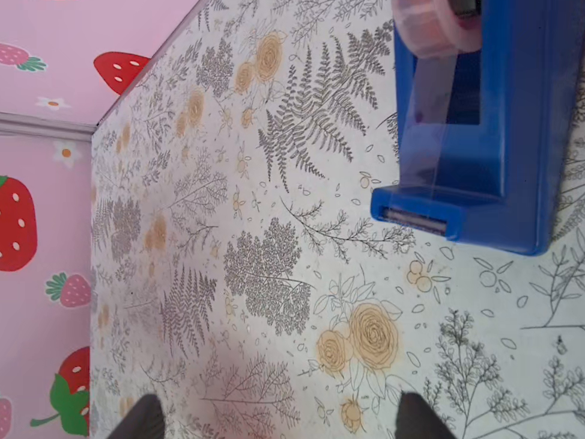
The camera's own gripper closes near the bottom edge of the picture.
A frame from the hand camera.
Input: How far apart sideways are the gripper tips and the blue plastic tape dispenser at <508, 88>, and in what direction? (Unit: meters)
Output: 0.084 m right
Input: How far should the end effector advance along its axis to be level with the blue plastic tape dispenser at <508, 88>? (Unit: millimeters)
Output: 89 mm
